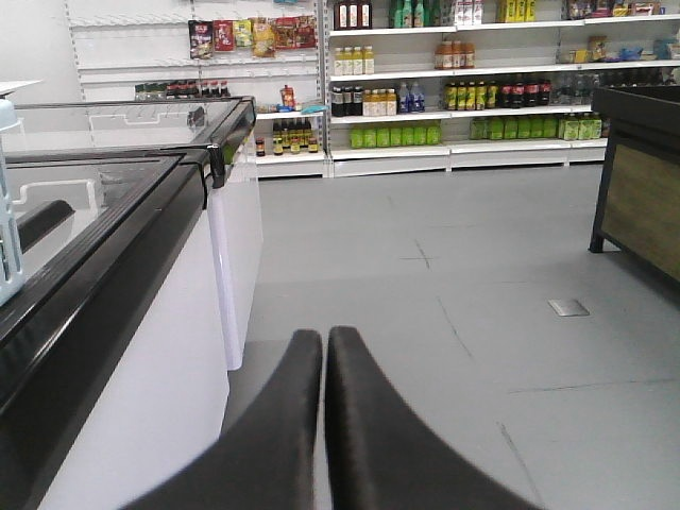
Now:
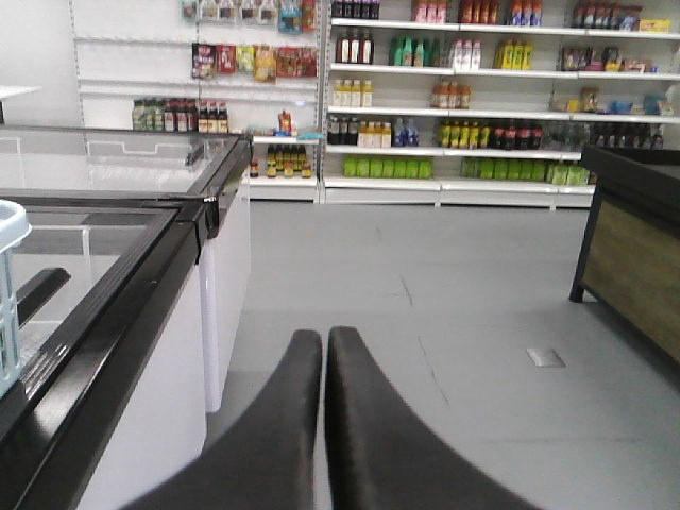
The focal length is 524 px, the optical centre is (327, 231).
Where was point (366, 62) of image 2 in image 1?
[365, 26]
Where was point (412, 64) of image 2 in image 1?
[413, 25]
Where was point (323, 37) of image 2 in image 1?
[319, 5]
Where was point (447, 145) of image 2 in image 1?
[454, 107]
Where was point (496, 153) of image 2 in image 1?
[505, 112]
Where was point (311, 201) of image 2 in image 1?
[320, 176]
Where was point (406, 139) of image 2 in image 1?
[412, 105]
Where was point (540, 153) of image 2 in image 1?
[549, 108]
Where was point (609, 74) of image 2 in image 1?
[616, 19]
